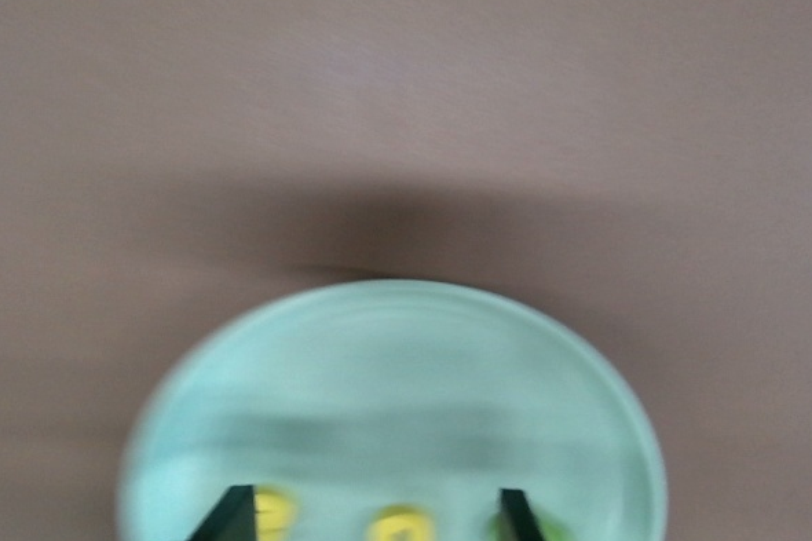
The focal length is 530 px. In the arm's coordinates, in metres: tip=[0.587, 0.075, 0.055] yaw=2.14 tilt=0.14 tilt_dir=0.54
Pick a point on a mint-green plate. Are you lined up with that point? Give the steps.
Mint-green plate: at (372, 401)
Going straight down, the gripper lands at: (388, 431)
Error right in the image ≈ -0.006 m
Error up in the image ≈ 0.015 m
Image right, in the arm's axes = (cos(yaw), sin(yaw)) = (cos(2.14), sin(2.14)) = (-0.539, 0.842)
Image up, in the arm's axes = (-sin(yaw), cos(yaw)) = (-0.842, -0.539)
Move = error right * image right + error up * image up = -0.006 * (-0.539, 0.842) + 0.015 * (-0.842, -0.539) = (-0.009, -0.013) m
Goal = tip + move = (0.587, 0.075) + (-0.009, -0.013) = (0.578, 0.062) m
Distance to move = sqrt((-0.009)^2 + (-0.013)^2) = 0.016 m
Lined up (within 0.02 m)? 0.016 < 0.02, so yes
